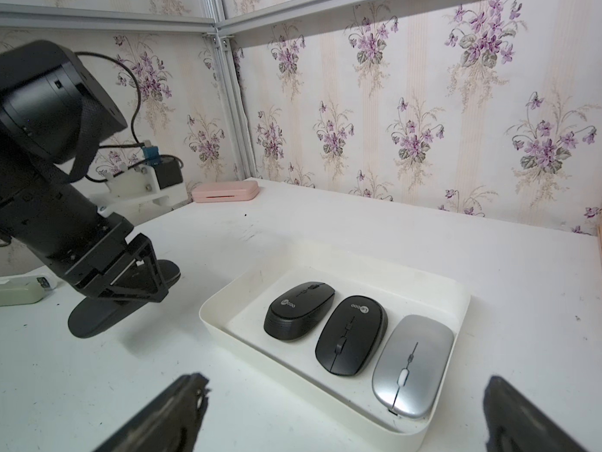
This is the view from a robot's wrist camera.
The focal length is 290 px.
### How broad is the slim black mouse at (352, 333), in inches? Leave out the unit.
2.3

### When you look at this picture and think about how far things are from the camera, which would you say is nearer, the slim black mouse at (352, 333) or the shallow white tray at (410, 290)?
slim black mouse

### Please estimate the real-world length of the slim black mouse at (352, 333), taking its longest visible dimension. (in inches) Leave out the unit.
3.4

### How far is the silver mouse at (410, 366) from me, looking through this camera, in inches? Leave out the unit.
10.7

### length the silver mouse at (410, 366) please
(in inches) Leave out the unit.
4.0

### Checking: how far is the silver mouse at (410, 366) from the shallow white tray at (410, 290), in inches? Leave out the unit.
4.6

